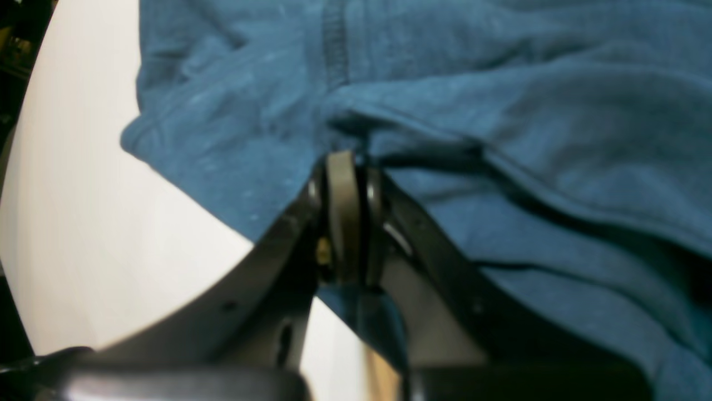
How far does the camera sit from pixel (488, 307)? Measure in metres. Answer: 0.056 metres
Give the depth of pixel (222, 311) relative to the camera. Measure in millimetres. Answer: 54 millimetres
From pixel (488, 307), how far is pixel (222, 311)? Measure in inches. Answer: 1.9 inches
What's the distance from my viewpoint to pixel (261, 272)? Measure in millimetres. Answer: 64 millimetres
